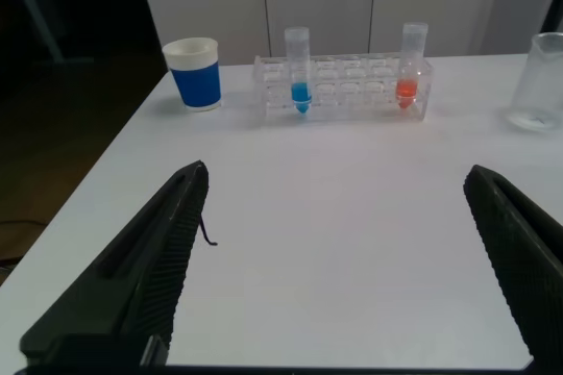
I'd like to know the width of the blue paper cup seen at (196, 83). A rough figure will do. 6 centimetres
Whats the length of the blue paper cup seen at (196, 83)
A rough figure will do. 11 centimetres
